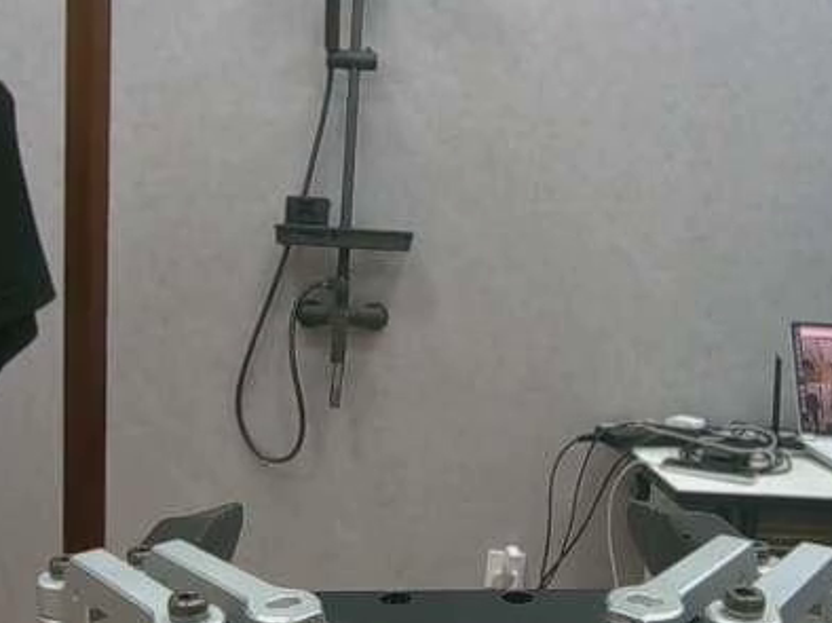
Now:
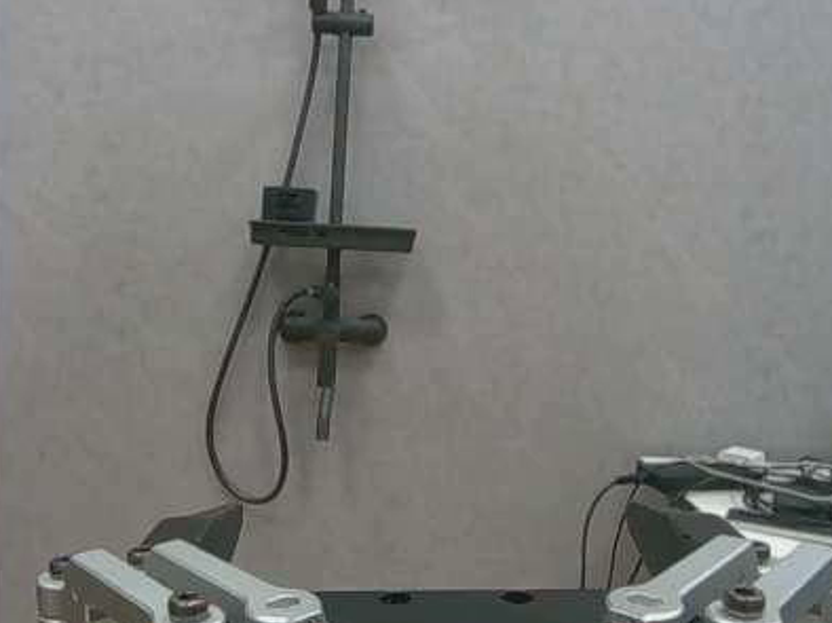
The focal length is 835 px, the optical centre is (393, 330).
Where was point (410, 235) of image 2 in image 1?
[408, 236]
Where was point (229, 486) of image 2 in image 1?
[254, 448]
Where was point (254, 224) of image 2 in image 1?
[278, 228]
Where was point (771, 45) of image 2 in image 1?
[711, 78]
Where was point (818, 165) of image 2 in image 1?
[750, 179]
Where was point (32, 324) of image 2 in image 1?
hidden
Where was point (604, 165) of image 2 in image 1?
[571, 178]
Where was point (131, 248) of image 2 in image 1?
[174, 246]
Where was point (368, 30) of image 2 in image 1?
[373, 65]
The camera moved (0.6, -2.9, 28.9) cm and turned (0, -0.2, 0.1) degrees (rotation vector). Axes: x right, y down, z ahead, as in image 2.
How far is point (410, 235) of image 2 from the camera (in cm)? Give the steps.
In image 1: (408, 236)
Lens distortion: small
Without the rotation = (408, 236) rotated by (0, 0.2, -0.1) degrees = (411, 236)
Parallax in x = 411 - 410 = 1 px, too small to triangulate
Depth by eye: about 142.6 cm
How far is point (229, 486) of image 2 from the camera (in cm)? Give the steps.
In image 1: (254, 448)
Lens distortion: small
Without the rotation = (254, 448) rotated by (0, 0.2, -0.1) degrees = (257, 448)
Parallax in y = 448 - 486 = -38 px
Pixels from centre = 448 - 330 = 118 px
Depth = (focal length * move down - pixels from centre * move ahead) / parallax = (835 * (-2.9) - 118 * 28.9) / (-38) = (-2421.5 - 3410.2) / (-38) = -5831.7 / (-38) = 153.5 cm
